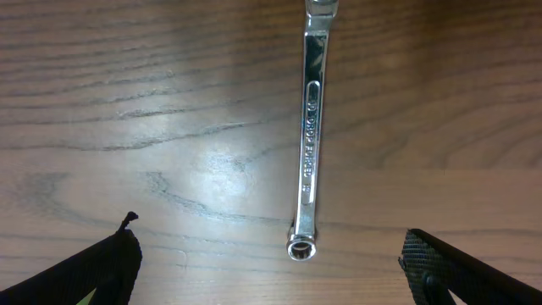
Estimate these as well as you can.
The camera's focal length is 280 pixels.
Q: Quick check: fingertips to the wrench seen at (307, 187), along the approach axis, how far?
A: Along the tool axis, the wrench seen at (307, 187) sits beyond the tool tip by 6.3 centimeters.
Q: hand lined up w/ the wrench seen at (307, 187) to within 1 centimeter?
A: No
